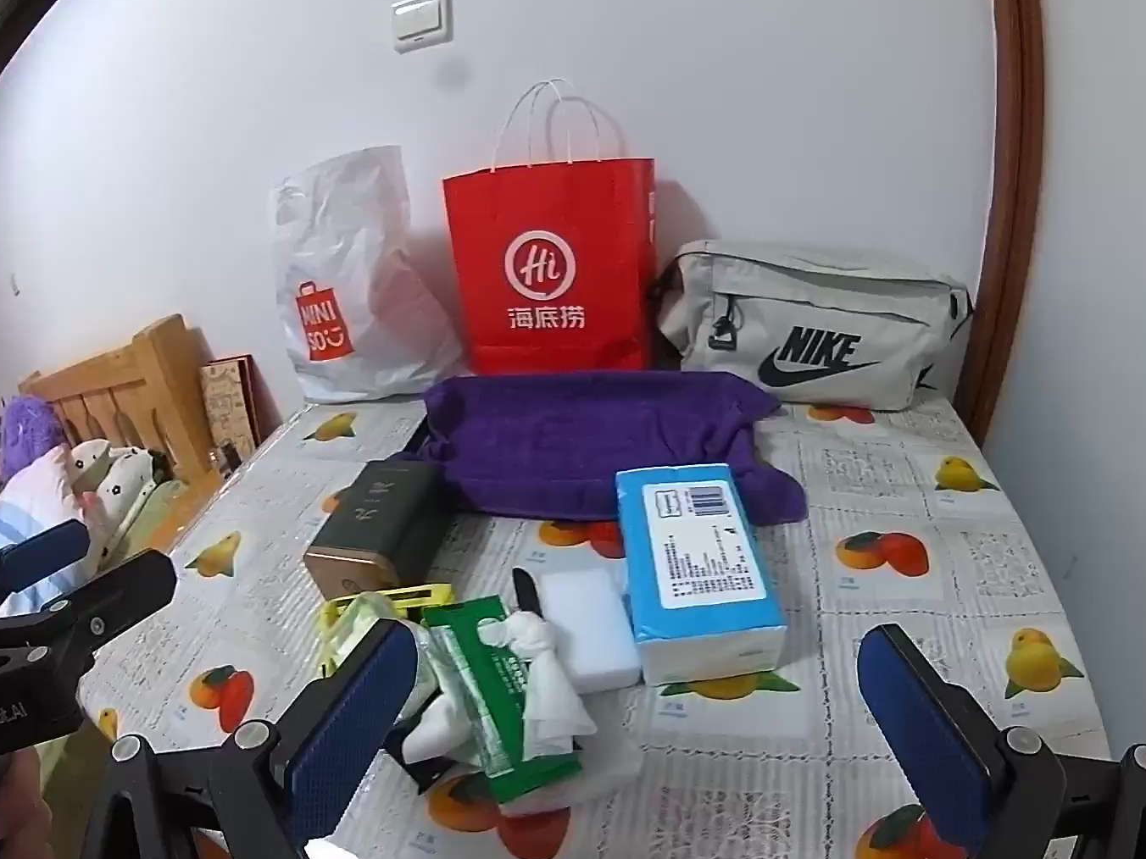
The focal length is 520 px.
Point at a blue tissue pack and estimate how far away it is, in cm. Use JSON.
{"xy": [700, 589], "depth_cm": 30.7}
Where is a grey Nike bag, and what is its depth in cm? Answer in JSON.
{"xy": [808, 325], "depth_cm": 54.3}
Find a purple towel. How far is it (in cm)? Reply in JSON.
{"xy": [540, 444], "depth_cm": 53.5}
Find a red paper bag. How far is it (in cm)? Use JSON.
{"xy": [553, 245], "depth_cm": 54.2}
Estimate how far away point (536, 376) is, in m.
0.59
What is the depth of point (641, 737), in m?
0.28
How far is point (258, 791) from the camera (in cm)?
4.8
